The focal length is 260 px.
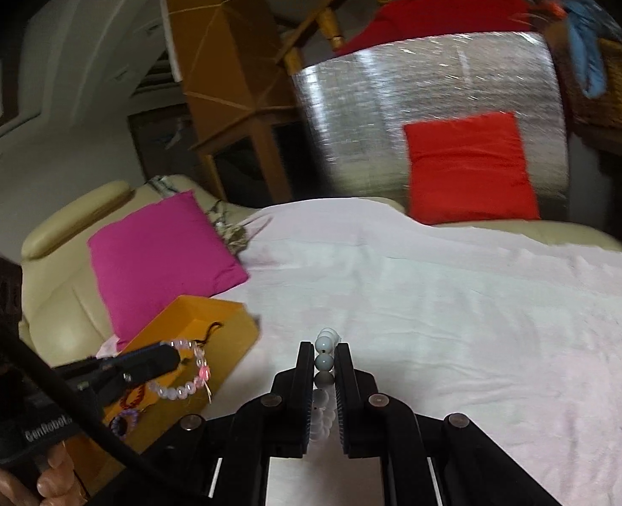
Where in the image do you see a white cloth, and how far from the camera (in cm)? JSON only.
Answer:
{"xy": [443, 313], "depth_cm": 30.0}

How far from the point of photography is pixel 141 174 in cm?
370.9

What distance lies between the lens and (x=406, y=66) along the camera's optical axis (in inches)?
27.36

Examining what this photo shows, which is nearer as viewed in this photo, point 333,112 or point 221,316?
point 221,316

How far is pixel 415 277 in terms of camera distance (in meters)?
0.397

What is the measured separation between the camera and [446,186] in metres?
0.665

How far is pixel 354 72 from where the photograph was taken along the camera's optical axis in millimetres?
797

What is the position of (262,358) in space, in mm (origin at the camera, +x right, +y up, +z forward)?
(-68, -143, 333)

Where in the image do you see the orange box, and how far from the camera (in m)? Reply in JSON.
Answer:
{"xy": [231, 326], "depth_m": 0.330}

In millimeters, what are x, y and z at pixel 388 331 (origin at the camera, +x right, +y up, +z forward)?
(96, -97, 304)

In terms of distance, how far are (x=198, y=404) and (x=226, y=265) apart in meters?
0.393

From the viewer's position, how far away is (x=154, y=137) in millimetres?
3817

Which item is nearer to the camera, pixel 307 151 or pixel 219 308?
pixel 219 308

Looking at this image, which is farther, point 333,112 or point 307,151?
point 307,151

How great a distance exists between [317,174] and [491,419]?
1.102 metres

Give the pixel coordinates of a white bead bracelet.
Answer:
(325, 364)

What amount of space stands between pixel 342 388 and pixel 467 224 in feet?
2.152

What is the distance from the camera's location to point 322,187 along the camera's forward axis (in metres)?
1.138

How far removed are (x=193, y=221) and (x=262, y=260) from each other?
222mm

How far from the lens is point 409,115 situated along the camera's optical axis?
0.798m
